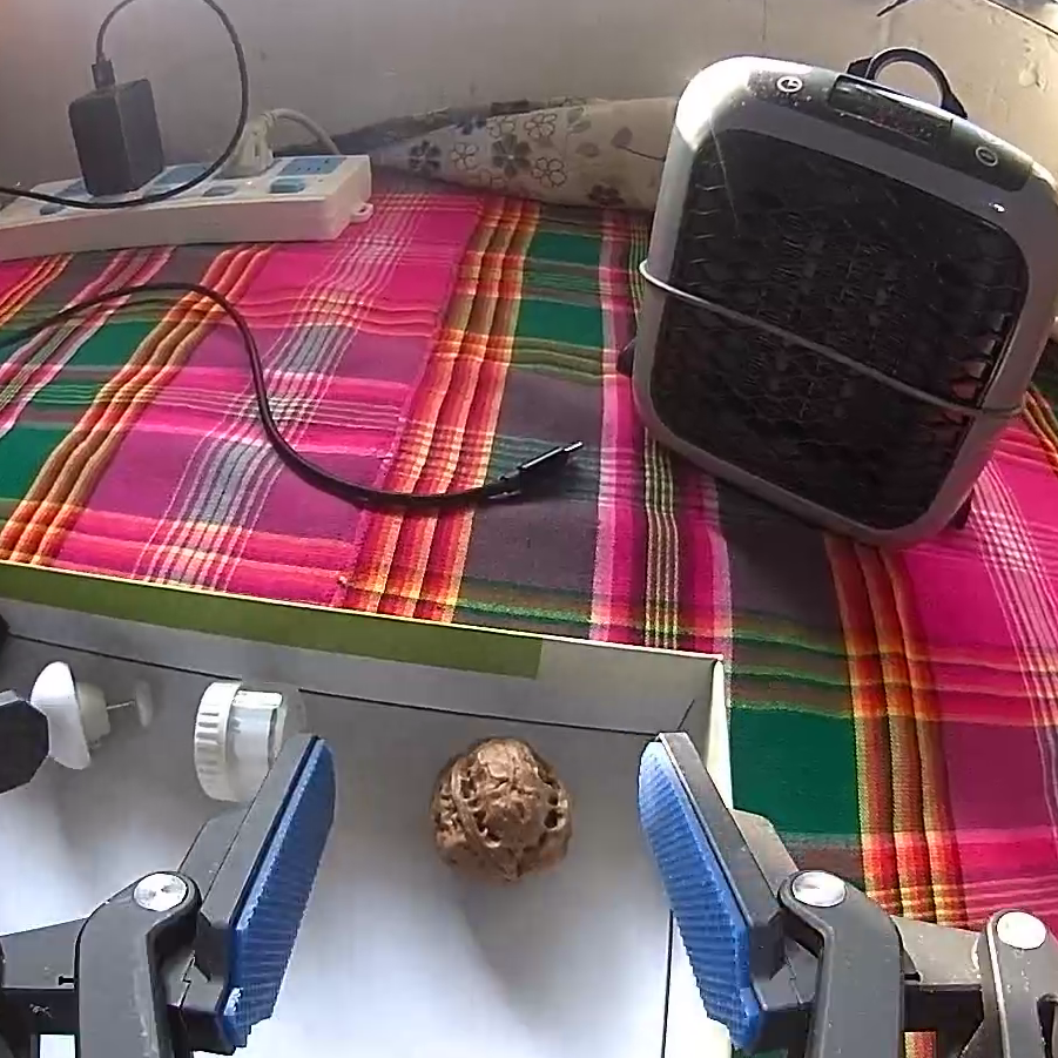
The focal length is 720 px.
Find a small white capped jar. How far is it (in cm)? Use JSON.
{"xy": [238, 736], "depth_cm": 13.9}
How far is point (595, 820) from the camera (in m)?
0.153
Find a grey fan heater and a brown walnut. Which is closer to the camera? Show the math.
Grey fan heater: pixel (837, 296), depth: about 16.2 cm
Brown walnut: pixel (499, 810), depth: about 12.9 cm
Comparison: 12.9 < 16.2
Closer: brown walnut
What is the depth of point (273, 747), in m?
0.141
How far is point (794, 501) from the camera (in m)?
0.207
